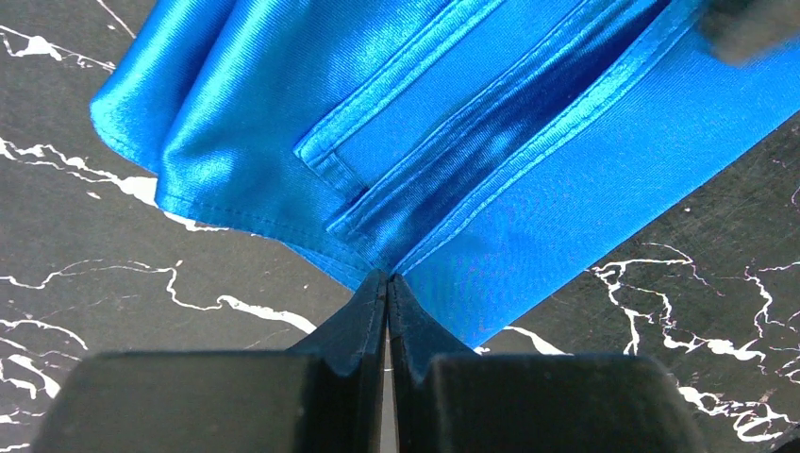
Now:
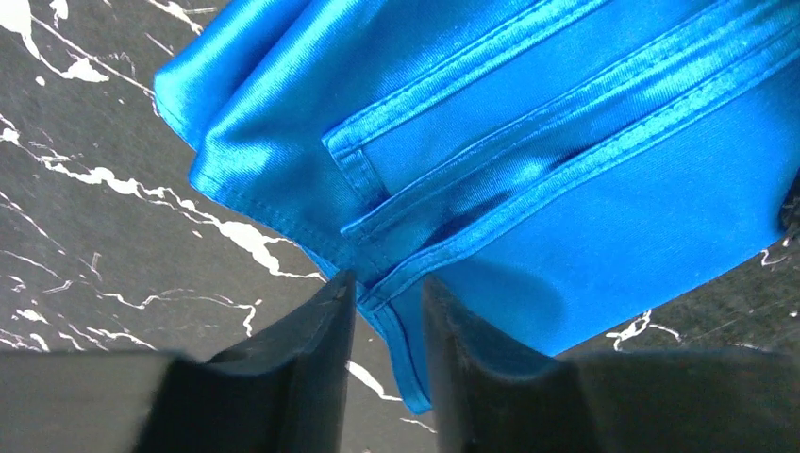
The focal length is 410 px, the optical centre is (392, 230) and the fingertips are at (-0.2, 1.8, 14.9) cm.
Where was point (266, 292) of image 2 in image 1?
[186, 250]
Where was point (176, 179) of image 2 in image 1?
[56, 134]
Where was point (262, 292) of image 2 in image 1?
[182, 251]
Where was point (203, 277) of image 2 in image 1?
[110, 244]
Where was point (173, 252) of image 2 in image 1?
[68, 219]
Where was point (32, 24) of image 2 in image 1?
out of view
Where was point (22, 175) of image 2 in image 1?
out of view
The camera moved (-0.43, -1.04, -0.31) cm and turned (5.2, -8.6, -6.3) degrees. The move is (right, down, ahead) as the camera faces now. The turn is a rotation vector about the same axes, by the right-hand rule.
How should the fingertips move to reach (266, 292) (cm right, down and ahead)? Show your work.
Same point in image 1: (186, 250)
Lens distortion: small
Corrected for the turn = (186, 250) rotated by (-5.2, 8.6, 6.3) degrees = (254, 267)
Disparity in y = 267 - 292 = -25 px
Pixels from centre = 267 - 230 = 37 px
Depth = (focal length * move down - pixels from centre * move ahead) / disparity = (410 * (-1.04) - 37 * (-0.31)) / (-25) = (-426.4 - (-11.47)) / (-25) = -414.93 / (-25) = 16.6 cm
Right of the camera = (x - centre x) * depth / focal length = (266 - 392) * 16.6 / 410 = -5.1 cm
Down from the camera = (y - centre y) * depth / focal length = (292 - 230) * 16.6 / 410 = 2.5 cm
Offset = (right, down, depth) - fingertips = (-5.1, 2.5, 16.6) - (-0.2, 1.8, 14.9) = (-4.9, 0.7, 1.7) cm
Between the fingers? maybe
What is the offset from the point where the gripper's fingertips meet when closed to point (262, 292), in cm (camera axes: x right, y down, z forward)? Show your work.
Same point in image 1: (182, 251)
Lens distortion: small
Corrected for the turn = (182, 251) rotated by (-5.2, 8.6, 6.3) degrees = (251, 267)
Disparity in y = 267 - 292 = -25 px
Pixels from centre = 267 - 230 = 37 px
Depth = (focal length * move down - pixels from centre * move ahead) / disparity = (410 * (-1.04) - 37 * (-0.31)) / (-25) = (-426.4 - (-11.47)) / (-25) = -414.93 / (-25) = 16.6 cm
Right of the camera = (x - centre x) * depth / focal length = (262 - 392) * 16.6 / 410 = -5.3 cm
Down from the camera = (y - centre y) * depth / focal length = (292 - 230) * 16.6 / 410 = 2.5 cm
Offset = (right, down, depth) - fingertips = (-5.3, 2.5, 16.6) - (-0.2, 1.8, 14.9) = (-5.1, 0.7, 1.7) cm
Between the fingers? no
